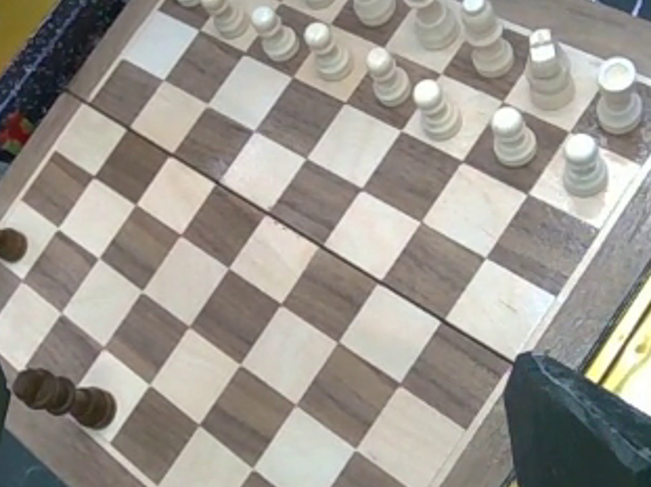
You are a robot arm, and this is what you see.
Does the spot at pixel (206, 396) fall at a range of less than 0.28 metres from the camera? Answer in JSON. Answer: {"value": false}
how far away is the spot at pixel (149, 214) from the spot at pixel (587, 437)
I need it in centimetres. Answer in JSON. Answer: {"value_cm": 32.2}
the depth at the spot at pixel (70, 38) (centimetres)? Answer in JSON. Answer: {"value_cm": 45.0}
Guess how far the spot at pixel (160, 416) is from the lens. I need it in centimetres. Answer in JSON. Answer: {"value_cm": 37.3}
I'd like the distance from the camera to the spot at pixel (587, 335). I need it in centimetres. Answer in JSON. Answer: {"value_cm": 32.4}
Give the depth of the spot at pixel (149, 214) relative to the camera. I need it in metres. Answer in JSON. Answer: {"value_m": 0.410}
